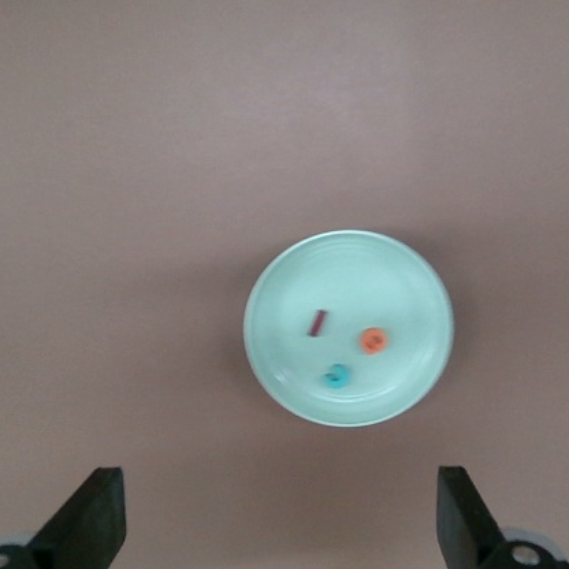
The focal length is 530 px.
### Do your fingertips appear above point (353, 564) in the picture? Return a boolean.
true

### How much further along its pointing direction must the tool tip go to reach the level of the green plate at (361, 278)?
about 35.7 centimeters

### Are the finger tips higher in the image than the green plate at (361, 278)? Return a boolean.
false

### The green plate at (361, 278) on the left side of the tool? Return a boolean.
false

